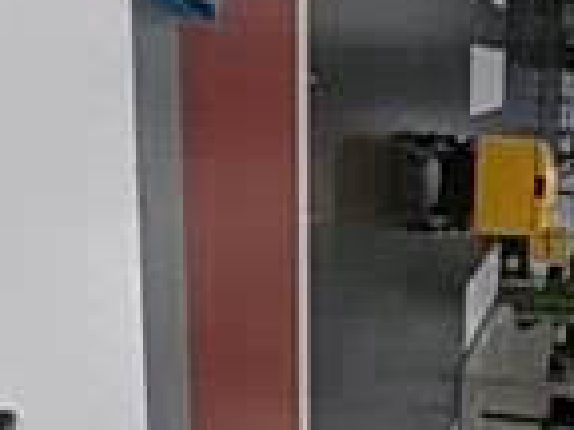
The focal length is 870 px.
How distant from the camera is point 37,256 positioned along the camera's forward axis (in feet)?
1.36

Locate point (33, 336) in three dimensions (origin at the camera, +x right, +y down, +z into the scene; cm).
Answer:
(-11.7, 5.7, 41.6)

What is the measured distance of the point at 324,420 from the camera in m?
3.66

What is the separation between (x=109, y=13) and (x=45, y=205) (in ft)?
0.35

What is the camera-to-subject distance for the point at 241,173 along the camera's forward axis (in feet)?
9.02

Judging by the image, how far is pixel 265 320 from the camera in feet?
9.90

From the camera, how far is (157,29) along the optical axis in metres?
2.17

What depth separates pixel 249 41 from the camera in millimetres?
2708

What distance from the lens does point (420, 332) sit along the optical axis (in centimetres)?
530.5

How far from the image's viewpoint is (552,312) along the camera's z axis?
8557 mm

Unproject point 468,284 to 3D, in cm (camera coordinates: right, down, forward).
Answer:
(144.9, 55.1, 677.7)

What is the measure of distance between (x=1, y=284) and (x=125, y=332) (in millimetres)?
106

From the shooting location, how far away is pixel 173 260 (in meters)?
2.31

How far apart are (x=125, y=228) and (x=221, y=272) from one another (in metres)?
2.19

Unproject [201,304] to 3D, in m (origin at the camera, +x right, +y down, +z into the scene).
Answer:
(-0.243, 0.261, 2.566)
